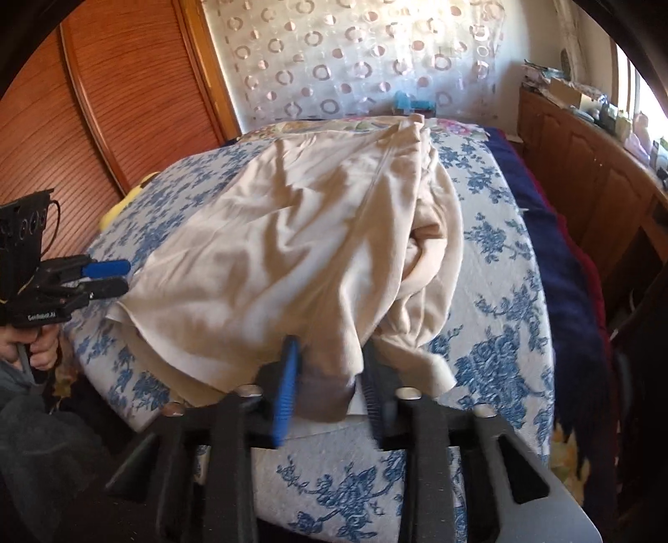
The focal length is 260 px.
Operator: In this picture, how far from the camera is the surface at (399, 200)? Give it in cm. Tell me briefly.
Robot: Approximately 16.0cm.
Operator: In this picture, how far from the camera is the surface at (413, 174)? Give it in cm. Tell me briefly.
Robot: Approximately 18.6cm.
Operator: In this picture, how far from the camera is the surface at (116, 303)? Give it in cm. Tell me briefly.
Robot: Approximately 18.2cm.
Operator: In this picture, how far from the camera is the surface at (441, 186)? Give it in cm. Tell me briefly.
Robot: Approximately 22.8cm.
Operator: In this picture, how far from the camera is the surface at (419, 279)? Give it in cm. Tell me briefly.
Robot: Approximately 13.5cm.
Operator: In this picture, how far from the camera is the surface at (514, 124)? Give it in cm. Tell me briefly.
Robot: Approximately 138.6cm.
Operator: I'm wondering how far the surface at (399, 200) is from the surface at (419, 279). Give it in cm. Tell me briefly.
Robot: Straight line: 5.8cm.
